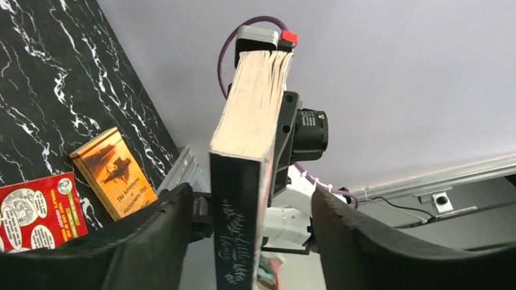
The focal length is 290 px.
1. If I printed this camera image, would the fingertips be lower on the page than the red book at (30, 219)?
No.
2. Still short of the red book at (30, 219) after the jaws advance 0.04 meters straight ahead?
Yes.
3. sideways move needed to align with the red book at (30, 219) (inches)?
From here, 10.9 inches left.
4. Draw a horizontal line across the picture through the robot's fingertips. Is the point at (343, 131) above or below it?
In the picture, the point at (343, 131) is above the robot's fingertips.
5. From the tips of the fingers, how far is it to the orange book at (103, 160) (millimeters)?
Distance is 430 millimeters.
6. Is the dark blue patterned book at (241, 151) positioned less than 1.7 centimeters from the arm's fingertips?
No.
